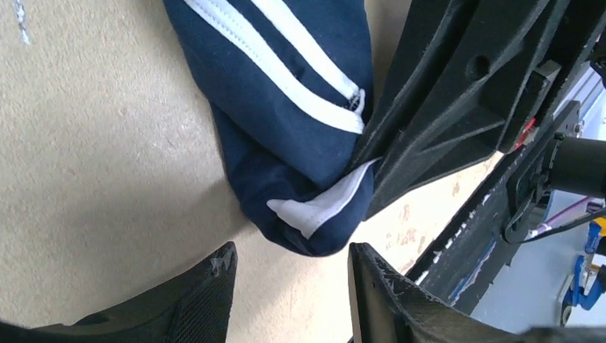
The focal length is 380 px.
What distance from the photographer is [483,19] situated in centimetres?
13.5

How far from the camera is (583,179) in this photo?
382mm

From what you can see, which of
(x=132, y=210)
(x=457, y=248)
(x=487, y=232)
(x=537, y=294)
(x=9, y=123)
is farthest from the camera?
(x=537, y=294)

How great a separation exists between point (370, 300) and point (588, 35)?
5.23 inches

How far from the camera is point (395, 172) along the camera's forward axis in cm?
16.4

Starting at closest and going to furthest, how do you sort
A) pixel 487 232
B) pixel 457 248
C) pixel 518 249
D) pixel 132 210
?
pixel 132 210 < pixel 457 248 < pixel 487 232 < pixel 518 249

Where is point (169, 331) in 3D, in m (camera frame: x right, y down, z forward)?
(-0.027, 0.032, 0.075)

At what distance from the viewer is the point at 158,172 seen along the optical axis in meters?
0.136

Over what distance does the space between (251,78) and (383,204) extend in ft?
0.294

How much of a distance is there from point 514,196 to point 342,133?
0.292 meters

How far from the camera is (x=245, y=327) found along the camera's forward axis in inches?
7.05

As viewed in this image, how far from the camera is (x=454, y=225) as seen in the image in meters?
0.317

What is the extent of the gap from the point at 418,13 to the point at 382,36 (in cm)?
4.8

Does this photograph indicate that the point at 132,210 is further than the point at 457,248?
No

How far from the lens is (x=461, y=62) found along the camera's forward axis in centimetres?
14.3

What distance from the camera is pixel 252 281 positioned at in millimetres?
176

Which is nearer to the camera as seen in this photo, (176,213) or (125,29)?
(125,29)

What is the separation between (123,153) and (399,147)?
0.342ft

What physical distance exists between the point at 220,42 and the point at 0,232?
83 mm

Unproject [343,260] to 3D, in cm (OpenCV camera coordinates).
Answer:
(2.4, 5.3, 22.1)

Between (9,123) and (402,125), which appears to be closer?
(9,123)

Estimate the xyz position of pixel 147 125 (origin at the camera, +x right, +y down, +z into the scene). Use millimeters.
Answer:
(-52, -15, 130)

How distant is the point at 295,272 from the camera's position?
0.195 metres
